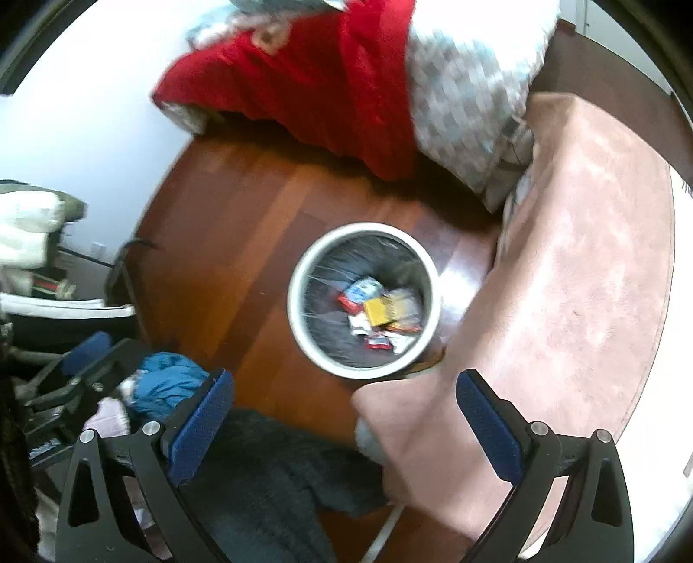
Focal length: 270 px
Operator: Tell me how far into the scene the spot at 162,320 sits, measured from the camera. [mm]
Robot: Close to 1001 mm.
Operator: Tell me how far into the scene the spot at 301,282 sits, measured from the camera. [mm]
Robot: Close to 465 mm.
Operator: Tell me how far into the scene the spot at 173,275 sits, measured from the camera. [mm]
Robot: Close to 1027 mm.
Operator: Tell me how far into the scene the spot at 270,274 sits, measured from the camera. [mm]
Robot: Close to 831 mm.
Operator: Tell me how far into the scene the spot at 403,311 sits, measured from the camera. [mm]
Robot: Close to 562 mm.
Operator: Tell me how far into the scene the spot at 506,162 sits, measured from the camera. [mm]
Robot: Close to 420 mm.
